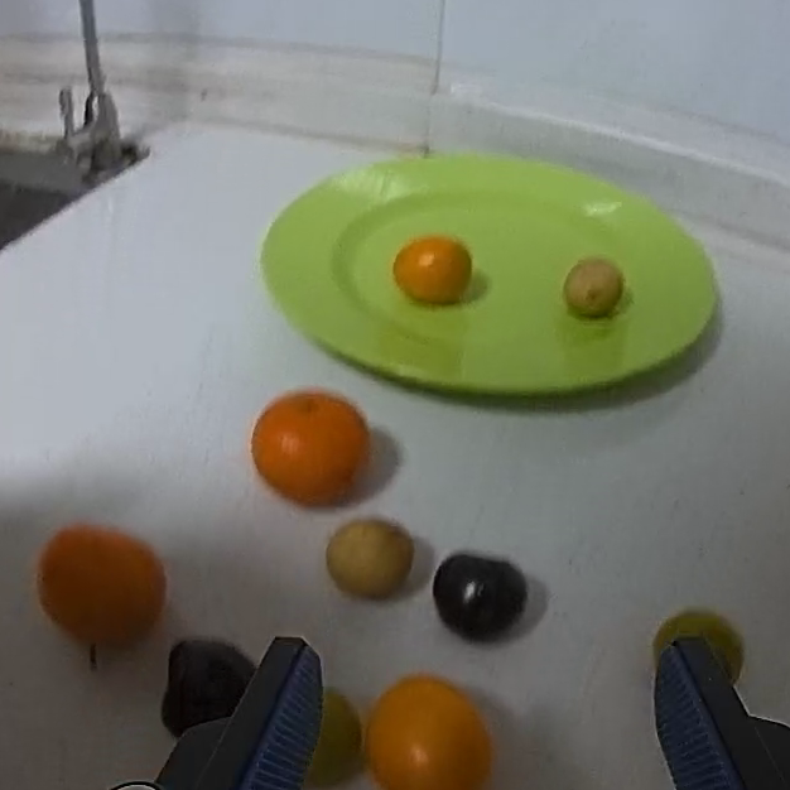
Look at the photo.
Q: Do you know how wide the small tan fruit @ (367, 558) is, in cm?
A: 2.6 centimetres
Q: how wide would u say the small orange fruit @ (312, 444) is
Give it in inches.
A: 1.5 inches
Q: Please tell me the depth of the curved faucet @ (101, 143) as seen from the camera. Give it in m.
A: 0.460 metres
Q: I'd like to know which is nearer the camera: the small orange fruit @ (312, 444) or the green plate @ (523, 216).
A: the small orange fruit
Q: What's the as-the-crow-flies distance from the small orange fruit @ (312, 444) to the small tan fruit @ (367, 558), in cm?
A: 4.5 centimetres
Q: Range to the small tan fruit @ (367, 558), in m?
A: 0.225 metres
